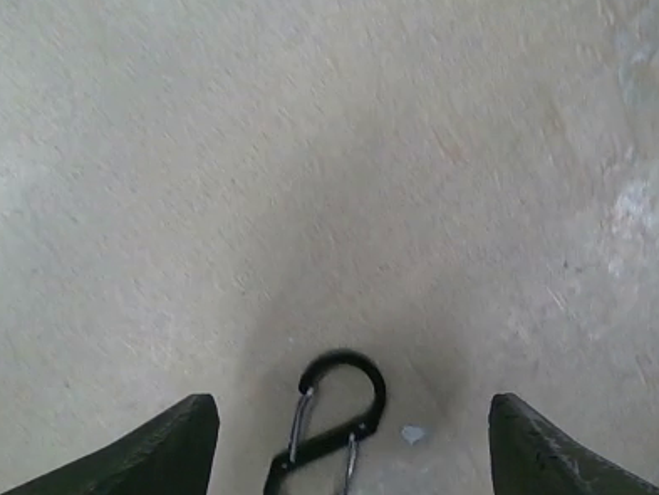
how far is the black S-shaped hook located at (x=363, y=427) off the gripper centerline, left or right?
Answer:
From here, 0.2 centimeters to the right.
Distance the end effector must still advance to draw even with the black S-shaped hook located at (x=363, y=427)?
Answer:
Around 0.9 centimeters to go.
